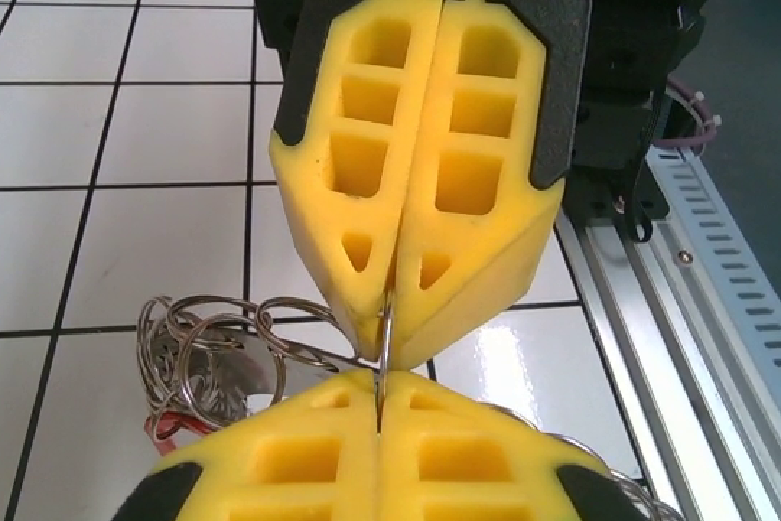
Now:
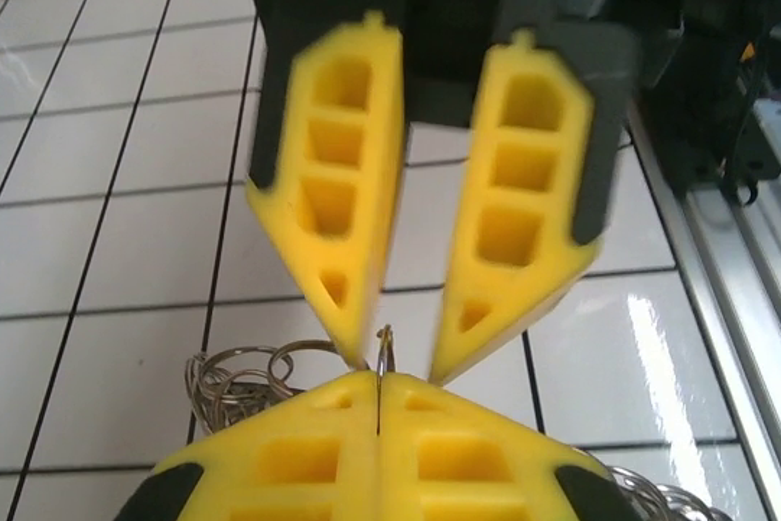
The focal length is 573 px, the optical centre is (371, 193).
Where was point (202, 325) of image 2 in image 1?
[44, 355]
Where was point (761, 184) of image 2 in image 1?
[653, 222]
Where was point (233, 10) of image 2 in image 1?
out of view
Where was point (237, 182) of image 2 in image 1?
[103, 184]
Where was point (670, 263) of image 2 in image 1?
[574, 297]
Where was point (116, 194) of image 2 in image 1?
out of view
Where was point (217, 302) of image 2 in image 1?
[66, 326]
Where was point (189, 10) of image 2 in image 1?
out of view
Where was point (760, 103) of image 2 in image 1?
[645, 147]
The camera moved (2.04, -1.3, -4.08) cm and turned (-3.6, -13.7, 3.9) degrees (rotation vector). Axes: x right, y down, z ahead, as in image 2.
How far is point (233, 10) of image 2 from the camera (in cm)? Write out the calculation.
Same point in image 1: out of view, so can't triangulate
Depth by eye ≈ 56.6 cm
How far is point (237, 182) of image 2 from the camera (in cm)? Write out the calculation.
Same point in image 1: (103, 184)
Lens distortion: small
Without the rotation = (103, 184) rotated by (3.6, 13.7, -3.9) degrees = (254, 162)
Parallax in y = 162 - 182 = -20 px
Pixels from centre = 162 - 193 = -31 px
Depth = (focal length · move down - pixels from centre · move ahead) / parallax = (573 · (-1.3) - (-31) · (-4.08)) / (-20) = (-744.9 - 126.48) / (-20) = -871.38 / (-20) = 43.6 cm
